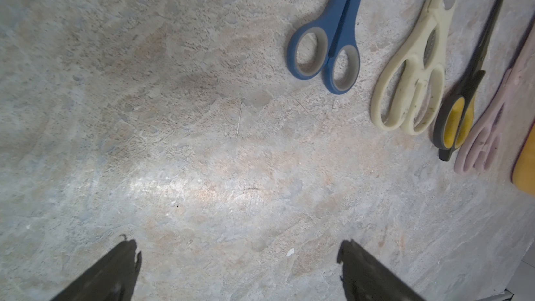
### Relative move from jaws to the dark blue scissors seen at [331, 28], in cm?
6.4 cm to the right; 7.6 cm up; 10.1 cm forward.

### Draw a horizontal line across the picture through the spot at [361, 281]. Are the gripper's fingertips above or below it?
Above.

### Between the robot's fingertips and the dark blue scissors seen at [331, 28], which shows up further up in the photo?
The dark blue scissors seen at [331, 28].

